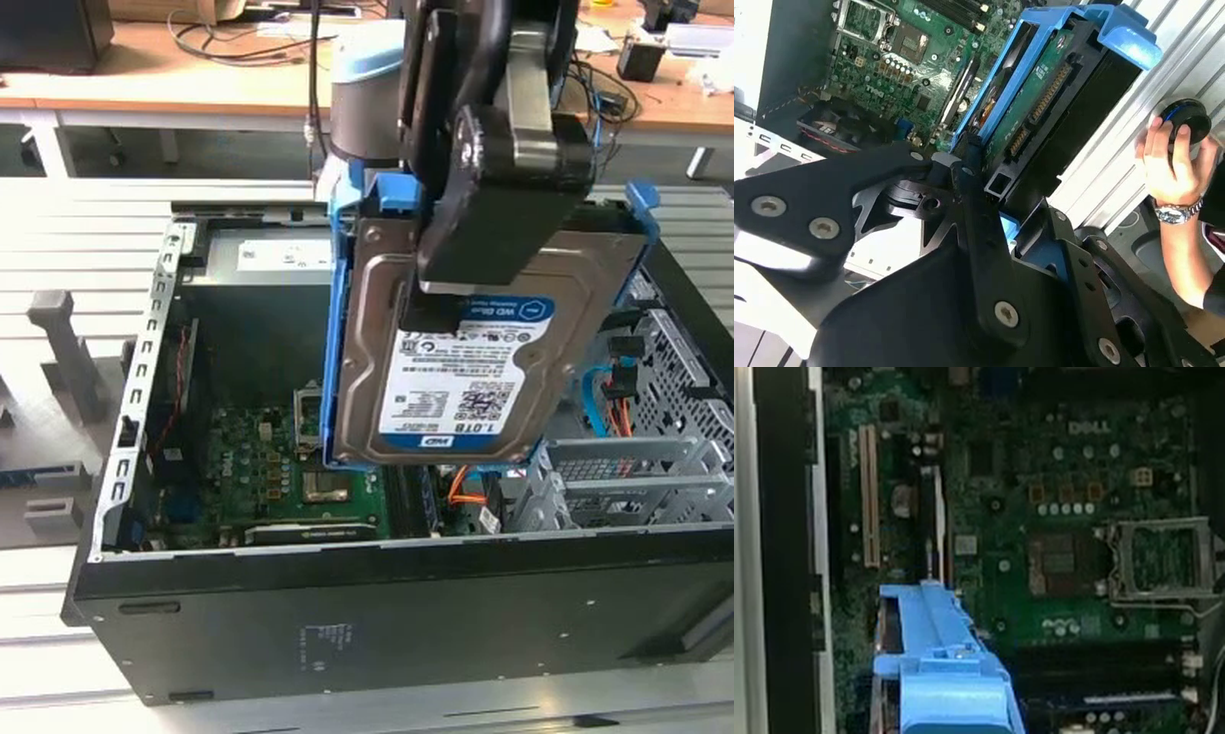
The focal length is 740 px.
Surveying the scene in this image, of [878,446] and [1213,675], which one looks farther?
[1213,675]

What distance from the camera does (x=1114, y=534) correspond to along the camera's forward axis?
469mm

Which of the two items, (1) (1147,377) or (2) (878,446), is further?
(2) (878,446)

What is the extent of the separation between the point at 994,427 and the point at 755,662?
21.1cm

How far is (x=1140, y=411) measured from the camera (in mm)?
475

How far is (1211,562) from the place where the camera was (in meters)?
0.46

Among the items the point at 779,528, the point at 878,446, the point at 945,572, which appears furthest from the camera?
the point at 878,446

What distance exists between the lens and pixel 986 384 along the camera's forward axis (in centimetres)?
44.7

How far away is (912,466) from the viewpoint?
1.469ft

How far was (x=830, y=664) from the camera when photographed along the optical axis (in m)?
0.30

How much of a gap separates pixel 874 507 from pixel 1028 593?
109 millimetres

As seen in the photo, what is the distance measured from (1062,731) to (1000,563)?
0.347ft

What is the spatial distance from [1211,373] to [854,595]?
0.765ft

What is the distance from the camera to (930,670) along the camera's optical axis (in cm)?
13.9

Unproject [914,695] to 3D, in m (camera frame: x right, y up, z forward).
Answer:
(-0.011, -0.024, 0.127)

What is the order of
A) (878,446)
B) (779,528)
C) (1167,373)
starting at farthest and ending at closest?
(878,446) > (1167,373) > (779,528)

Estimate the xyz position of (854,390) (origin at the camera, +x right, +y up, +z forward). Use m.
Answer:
(-0.077, 0.099, 0.445)

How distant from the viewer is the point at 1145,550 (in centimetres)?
47.4

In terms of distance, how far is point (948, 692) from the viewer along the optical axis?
12.8cm

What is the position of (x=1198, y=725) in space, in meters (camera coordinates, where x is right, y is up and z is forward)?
(0.134, -0.109, 0.489)

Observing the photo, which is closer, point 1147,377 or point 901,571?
point 1147,377

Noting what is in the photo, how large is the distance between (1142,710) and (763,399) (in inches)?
12.19

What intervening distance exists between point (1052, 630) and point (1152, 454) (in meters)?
0.13
